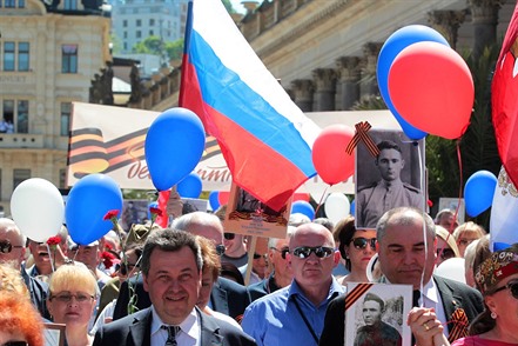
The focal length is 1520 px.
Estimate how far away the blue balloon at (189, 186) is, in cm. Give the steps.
Endpoints: (193, 171), (193, 198)
True size ≈ 30.6 cm
Size in the image = 198 - 171 = 27 px
Distance = focal length * true size / size in the image = 1520 * 30.6 / 27 = 1722.7 cm
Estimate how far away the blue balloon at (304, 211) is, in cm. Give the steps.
Endpoints: (291, 206), (315, 212)
True size ≈ 27.5 cm
Size in the image = sqrt((315 - 291)^2 + (212 - 206)^2) = 25 px
Distance = focal length * true size / size in the image = 1520 * 27.5 / 25 = 1672.0 cm
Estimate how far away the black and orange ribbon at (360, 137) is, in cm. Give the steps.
Endpoints: (355, 124), (376, 157)
True size ≈ 21.6 cm
Size in the image = sqrt((376 - 355)^2 + (157 - 124)^2) = 39 px
Distance = focal length * true size / size in the image = 1520 * 21.6 / 39 = 841.8 cm
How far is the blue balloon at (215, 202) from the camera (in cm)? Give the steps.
Endpoints: (212, 191), (215, 210)
True size ≈ 27.4 cm
Size in the image = sqrt((215 - 212)^2 + (210 - 191)^2) = 19 px
Distance = focal length * true size / size in the image = 1520 * 27.4 / 19 = 2192.0 cm
